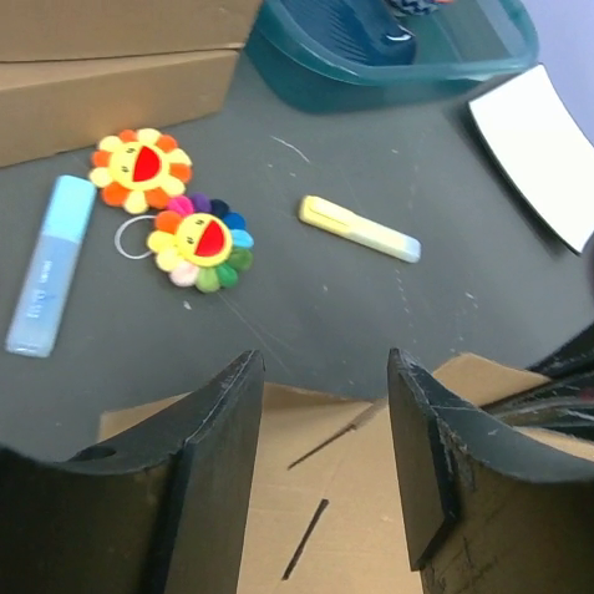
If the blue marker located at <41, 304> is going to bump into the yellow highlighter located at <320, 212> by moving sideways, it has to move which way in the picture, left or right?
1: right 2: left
1

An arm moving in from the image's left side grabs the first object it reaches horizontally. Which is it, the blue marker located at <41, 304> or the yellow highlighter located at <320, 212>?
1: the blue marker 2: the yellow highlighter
1

